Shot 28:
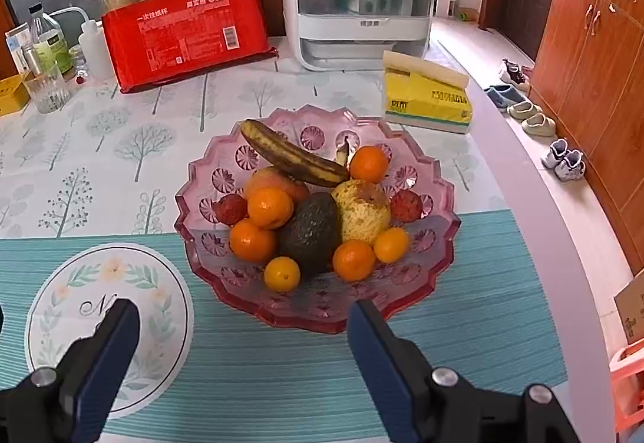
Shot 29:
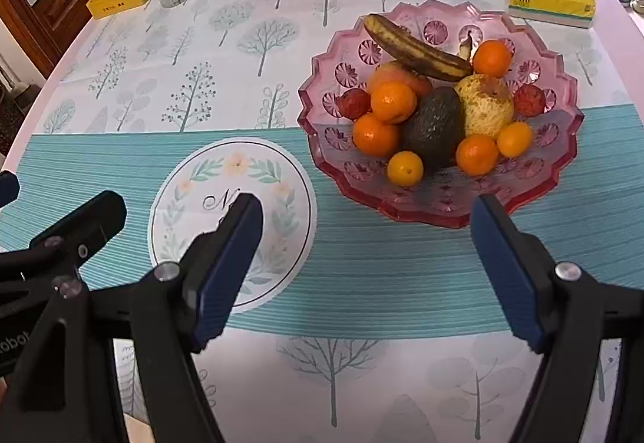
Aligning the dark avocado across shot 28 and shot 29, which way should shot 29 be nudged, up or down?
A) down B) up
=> A
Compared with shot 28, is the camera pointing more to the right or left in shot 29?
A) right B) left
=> B
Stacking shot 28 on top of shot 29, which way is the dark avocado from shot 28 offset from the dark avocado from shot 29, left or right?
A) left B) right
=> A
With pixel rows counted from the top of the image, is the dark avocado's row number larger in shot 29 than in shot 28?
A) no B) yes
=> A
